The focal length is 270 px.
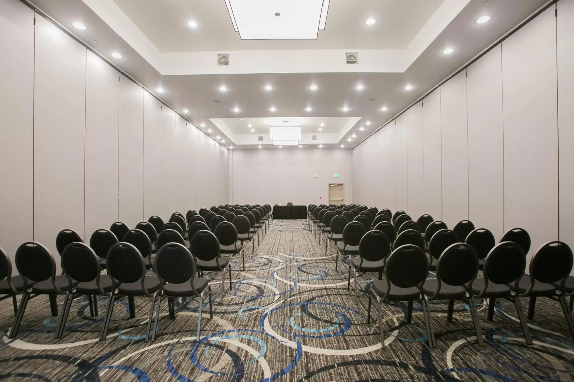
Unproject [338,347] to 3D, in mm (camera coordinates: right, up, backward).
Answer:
(543, -1643, -2800)

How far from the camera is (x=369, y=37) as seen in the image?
21.3 ft

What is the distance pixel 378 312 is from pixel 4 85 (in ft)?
20.7

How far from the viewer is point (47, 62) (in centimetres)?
488

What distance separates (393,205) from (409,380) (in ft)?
32.4

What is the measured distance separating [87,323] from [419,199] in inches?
359

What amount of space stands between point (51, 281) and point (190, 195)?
28.7 ft

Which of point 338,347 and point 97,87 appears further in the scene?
point 97,87

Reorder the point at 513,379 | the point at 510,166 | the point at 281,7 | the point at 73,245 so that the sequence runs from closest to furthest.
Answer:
the point at 513,379 → the point at 73,245 → the point at 281,7 → the point at 510,166

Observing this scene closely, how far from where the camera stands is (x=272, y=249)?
7.81 meters

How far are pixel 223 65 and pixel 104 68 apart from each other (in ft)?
9.04

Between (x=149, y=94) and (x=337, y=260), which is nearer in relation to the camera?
(x=337, y=260)

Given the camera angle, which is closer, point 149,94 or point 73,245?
point 73,245

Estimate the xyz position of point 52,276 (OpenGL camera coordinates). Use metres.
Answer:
(-2.61, -0.95, -3.02)

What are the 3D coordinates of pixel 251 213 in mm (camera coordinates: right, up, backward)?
(-1101, -707, -8452)

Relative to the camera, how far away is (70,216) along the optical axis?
529 cm

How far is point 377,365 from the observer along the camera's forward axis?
8.26 feet

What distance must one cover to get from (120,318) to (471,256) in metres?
4.30

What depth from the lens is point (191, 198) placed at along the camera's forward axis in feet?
39.2

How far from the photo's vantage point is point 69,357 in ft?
8.81

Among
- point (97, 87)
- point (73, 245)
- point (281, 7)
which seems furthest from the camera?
point (97, 87)

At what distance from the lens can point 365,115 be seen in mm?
11207

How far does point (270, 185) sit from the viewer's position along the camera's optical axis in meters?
19.1
